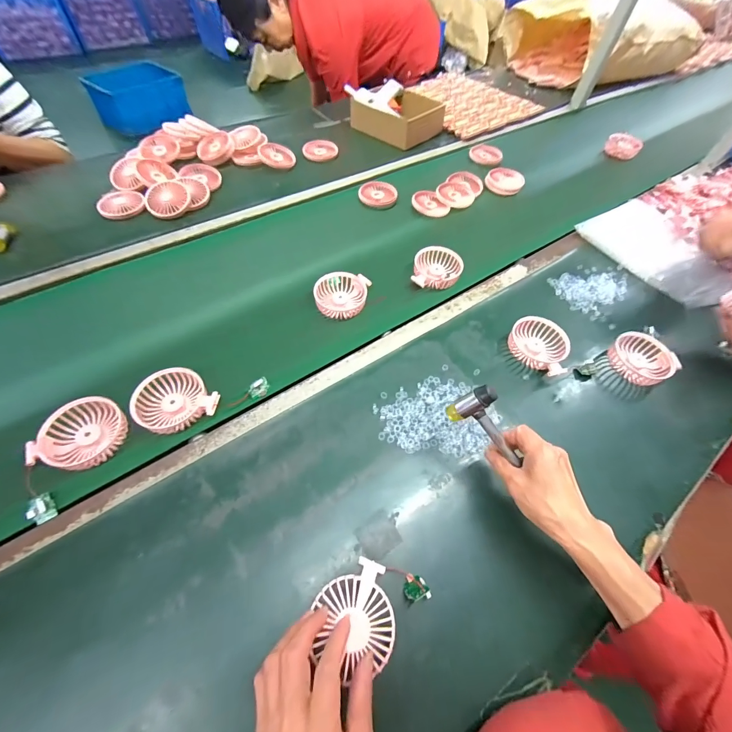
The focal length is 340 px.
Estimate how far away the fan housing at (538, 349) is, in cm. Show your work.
Opposite edges: (509, 333), (569, 355)
Physical size ≈ 10.4 cm
Size in pixels = √((569 − 509)² + (355 − 333)²) = 64 px
Distance from the camera = focal length × physical size ÷ size in pixels = 340 × 10.4 ÷ 64 = 55.2 cm
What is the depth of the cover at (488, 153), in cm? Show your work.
Opposite edges: (469, 151), (502, 159)
Physical size ≈ 9.5 cm
Size in pixels = √((502 − 469)² + (159 − 151)²) = 34 px
Distance from the camera = focal length × physical size ÷ size in pixels = 340 × 9.5 ÷ 34 = 95.0 cm
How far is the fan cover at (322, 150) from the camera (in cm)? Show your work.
Opposite edges: (301, 150), (338, 150)
Physical size ≈ 9.6 cm
Size in pixels = 338 − 301 = 37 px
Distance from the camera = focal length × physical size ÷ size in pixels = 340 × 9.6 ÷ 37 = 88.2 cm
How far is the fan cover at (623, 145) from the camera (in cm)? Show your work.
Opposite edges: (603, 146), (643, 146)
Physical size ≈ 11.3 cm
Size in pixels = 643 − 603 = 40 px
Distance from the camera = focal length × physical size ÷ size in pixels = 340 × 11.3 ÷ 40 = 96.1 cm
